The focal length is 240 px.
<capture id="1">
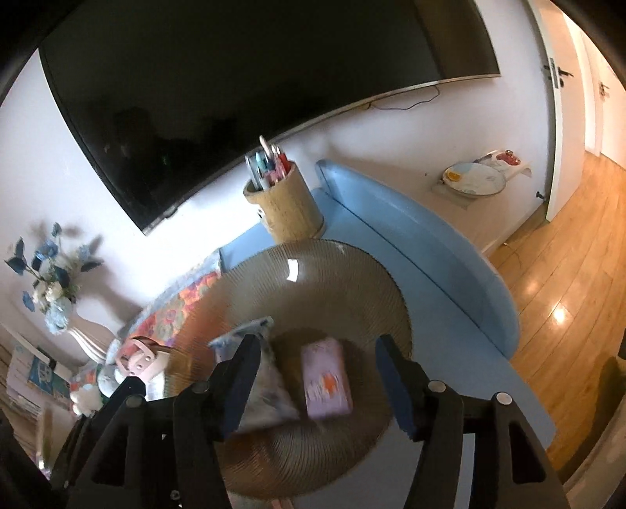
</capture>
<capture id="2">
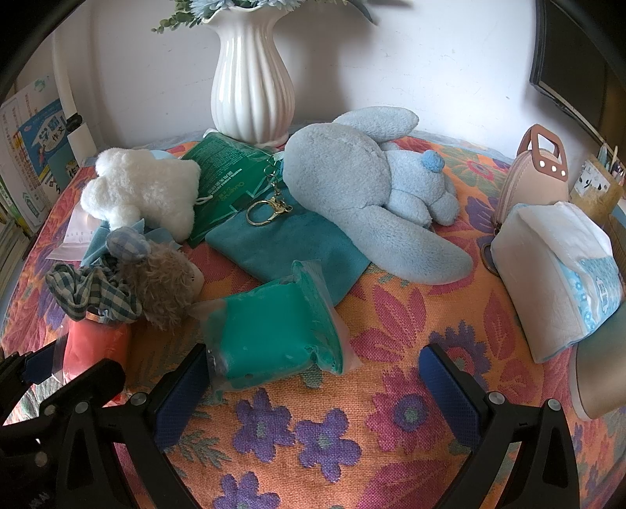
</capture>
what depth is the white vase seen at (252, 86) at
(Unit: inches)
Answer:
about 6.5 inches
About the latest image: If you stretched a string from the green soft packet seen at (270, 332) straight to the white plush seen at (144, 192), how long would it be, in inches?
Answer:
about 4.8 inches
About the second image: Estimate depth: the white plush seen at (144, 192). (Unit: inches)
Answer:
about 4.8 inches
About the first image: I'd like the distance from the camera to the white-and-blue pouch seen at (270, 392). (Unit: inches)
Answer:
about 9.1 inches
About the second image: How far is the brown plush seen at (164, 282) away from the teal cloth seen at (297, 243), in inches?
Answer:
about 3.3 inches
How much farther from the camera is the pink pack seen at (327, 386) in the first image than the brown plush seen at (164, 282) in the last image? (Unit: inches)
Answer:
4.8 inches
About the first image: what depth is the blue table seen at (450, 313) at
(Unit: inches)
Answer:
about 9.1 inches
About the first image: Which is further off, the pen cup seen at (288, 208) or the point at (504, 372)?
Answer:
the pen cup seen at (288, 208)
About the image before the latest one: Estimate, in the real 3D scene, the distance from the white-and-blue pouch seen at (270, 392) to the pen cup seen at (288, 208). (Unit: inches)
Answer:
about 9.9 inches
